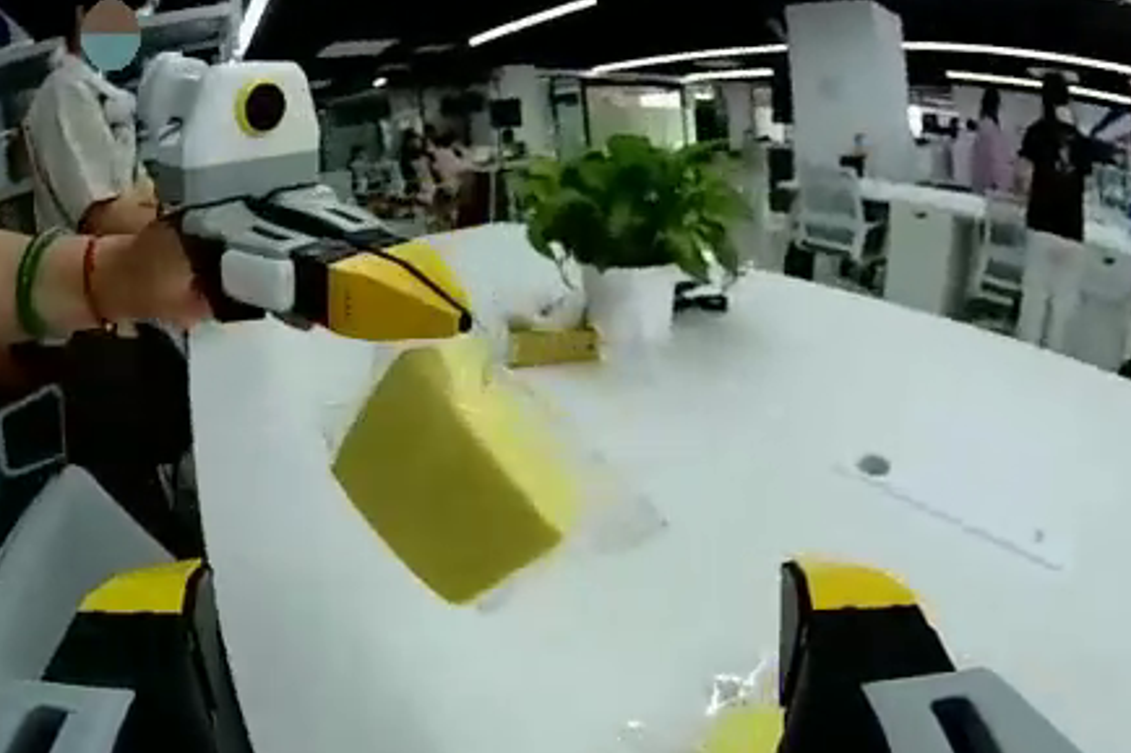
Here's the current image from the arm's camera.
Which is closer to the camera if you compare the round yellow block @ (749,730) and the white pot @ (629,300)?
the round yellow block
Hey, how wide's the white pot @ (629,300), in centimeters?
about 13.0 centimeters
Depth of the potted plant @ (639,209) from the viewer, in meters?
about 0.729 meters
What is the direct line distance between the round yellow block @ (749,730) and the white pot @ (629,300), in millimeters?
about 633 millimeters
